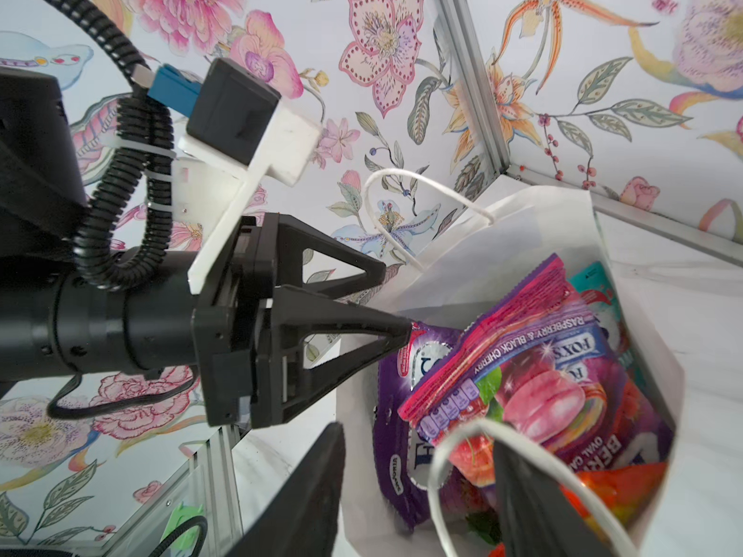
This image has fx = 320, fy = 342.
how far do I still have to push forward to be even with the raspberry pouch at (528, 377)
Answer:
0.084 m
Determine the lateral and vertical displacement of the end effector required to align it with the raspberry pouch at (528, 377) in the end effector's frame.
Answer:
0.073 m right, then 0.065 m down
